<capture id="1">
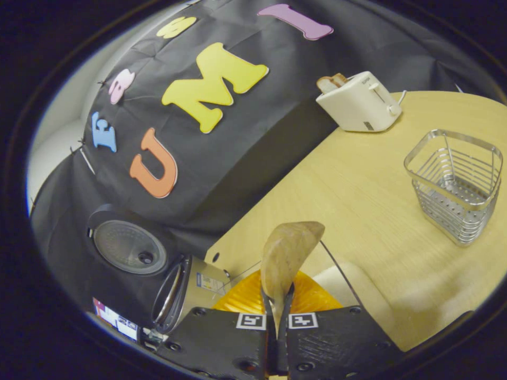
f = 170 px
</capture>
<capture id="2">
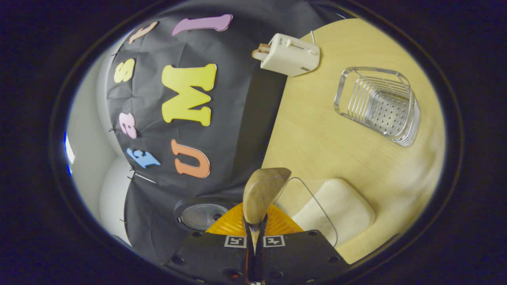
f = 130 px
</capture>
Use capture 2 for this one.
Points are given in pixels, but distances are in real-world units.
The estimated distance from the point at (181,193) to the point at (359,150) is 133 centimetres.
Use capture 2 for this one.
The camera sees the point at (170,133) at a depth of 70 centimetres.
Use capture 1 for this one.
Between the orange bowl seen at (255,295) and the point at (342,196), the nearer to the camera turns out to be the orange bowl seen at (255,295).
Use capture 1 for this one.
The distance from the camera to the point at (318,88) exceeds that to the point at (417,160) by 22 centimetres.
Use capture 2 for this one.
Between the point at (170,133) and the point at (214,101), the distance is 38 centimetres.
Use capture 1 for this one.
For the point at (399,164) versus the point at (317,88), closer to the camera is the point at (399,164).
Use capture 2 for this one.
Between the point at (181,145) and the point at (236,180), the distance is 51 centimetres.
